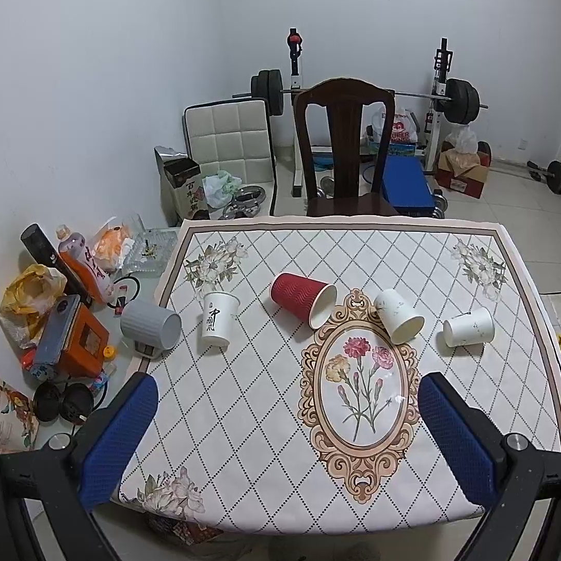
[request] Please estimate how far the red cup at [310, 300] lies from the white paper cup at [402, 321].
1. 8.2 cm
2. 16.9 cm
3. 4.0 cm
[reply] 2
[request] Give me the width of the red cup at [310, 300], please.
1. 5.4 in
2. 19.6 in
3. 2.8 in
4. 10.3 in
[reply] 3
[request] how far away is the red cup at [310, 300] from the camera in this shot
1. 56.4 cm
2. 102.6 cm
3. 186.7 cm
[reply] 1
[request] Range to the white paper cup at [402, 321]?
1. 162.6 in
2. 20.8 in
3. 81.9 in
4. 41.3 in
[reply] 2
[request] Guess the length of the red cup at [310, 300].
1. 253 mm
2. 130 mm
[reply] 2
